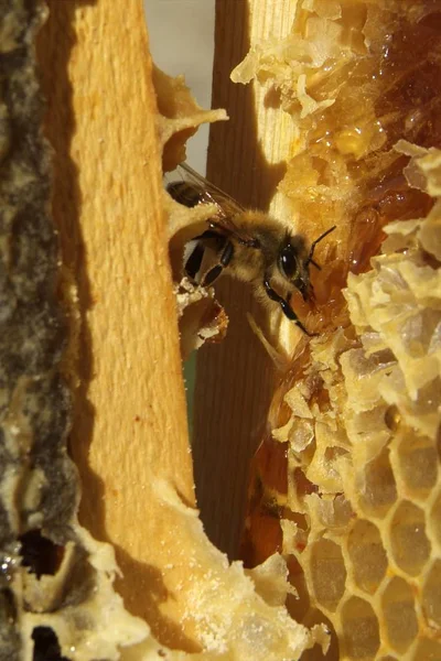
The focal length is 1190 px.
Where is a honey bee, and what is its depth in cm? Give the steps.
Location: (246, 247)
Edges: (167, 187), (312, 295)
Apparent span = √((312 − 167)² + (295 − 187)²) = 181 px
True span ≈ 1.4 cm
Distance = focal length × true span / apparent span = 1190 × 1.4 / 181 = 9.2 cm
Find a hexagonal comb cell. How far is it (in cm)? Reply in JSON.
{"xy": [399, 614], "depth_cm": 7.7}
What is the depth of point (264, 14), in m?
0.087
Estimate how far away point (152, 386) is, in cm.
7.3
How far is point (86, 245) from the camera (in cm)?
7.0
